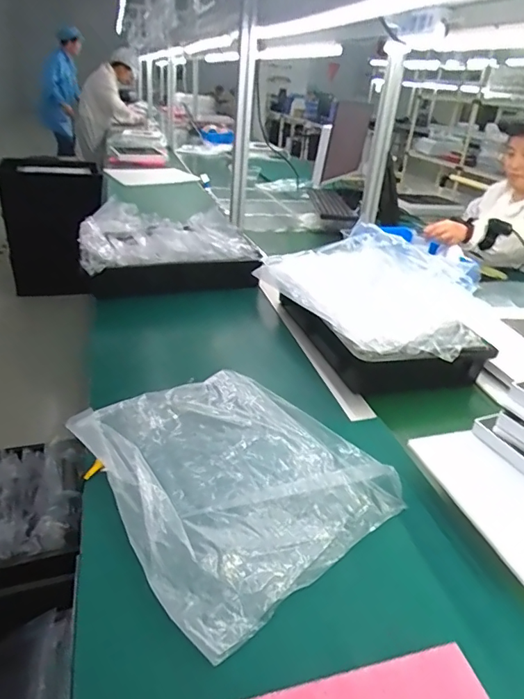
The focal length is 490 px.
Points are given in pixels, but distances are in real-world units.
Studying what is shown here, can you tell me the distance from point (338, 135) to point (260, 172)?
0.581 m

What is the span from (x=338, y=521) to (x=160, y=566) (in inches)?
8.28

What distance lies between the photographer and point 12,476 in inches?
48.46

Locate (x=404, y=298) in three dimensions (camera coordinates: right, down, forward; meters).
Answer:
(0.314, -0.113, 1.075)

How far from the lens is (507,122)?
1.363 m

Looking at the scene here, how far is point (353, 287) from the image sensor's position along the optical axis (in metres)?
1.105

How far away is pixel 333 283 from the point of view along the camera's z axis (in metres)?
1.107

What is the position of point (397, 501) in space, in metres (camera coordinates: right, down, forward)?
(0.172, 0.192, 0.616)

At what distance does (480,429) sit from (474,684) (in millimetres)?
316

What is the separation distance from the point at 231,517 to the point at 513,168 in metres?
1.404

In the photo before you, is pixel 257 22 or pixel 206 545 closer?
pixel 206 545

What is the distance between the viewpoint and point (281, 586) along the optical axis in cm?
49.6

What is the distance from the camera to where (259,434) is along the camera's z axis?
691 millimetres

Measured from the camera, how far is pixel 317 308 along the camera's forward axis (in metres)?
0.878

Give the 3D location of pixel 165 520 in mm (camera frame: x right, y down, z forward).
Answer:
(-107, 190, 542)

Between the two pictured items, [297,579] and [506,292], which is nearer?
[297,579]

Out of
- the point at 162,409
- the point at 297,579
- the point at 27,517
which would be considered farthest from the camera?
the point at 27,517

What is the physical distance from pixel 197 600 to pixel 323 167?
1670 mm

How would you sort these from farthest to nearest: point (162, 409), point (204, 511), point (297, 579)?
point (162, 409), point (204, 511), point (297, 579)

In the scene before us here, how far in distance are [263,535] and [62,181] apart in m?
2.258

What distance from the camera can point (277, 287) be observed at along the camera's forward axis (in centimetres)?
113.7

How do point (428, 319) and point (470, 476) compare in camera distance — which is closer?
point (470, 476)

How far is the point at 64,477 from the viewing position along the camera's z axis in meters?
1.284
